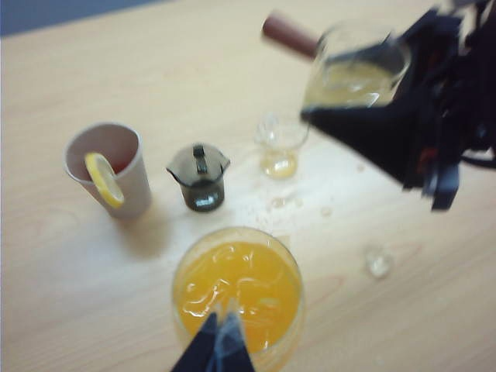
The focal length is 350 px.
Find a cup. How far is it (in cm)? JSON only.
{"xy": [112, 139], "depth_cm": 38.2}
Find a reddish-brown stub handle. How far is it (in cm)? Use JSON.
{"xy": [277, 29], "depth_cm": 24.7}
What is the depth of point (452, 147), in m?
0.192
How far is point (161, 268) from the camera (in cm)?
38.4
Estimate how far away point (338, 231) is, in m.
0.412
